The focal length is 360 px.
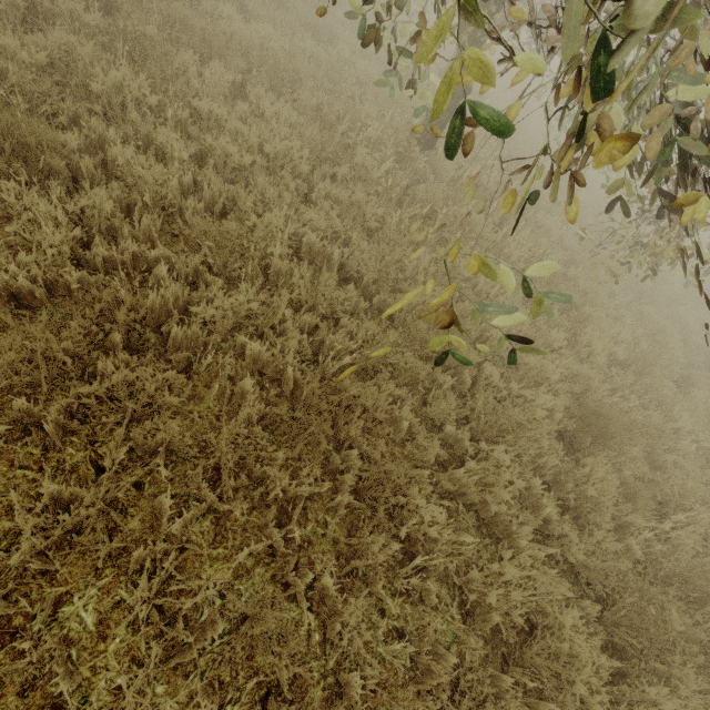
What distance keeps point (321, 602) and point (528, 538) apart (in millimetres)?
2023

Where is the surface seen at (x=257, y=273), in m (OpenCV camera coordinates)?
(-1.04, -0.88, 3.82)

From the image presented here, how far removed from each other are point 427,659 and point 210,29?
28.2 feet

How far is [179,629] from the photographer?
2127 millimetres

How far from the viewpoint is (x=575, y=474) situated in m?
4.08

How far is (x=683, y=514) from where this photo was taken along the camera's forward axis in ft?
15.6

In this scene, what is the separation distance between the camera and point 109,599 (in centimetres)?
214

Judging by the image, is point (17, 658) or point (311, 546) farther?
point (311, 546)

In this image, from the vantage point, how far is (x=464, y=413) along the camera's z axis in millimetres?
4117

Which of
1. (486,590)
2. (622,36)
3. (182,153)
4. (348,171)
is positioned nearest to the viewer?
(622,36)

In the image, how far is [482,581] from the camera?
2.93 metres

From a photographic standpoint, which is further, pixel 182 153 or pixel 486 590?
pixel 182 153

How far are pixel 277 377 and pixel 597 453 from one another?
13.9 ft

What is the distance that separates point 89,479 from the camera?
7.87ft

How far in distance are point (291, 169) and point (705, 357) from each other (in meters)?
9.42

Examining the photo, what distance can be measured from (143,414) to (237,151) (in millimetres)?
3393

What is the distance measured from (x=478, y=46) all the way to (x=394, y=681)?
8138 mm

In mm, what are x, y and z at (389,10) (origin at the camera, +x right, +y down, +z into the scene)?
(271, -2670, 2752)

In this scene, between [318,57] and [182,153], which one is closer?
[182,153]

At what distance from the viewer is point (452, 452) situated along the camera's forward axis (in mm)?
3891

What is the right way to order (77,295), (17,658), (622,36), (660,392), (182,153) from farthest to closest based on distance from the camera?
1. (660,392)
2. (182,153)
3. (77,295)
4. (17,658)
5. (622,36)

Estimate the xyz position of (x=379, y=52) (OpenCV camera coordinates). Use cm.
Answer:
(65, -783, 920)

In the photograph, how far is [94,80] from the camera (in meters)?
3.81
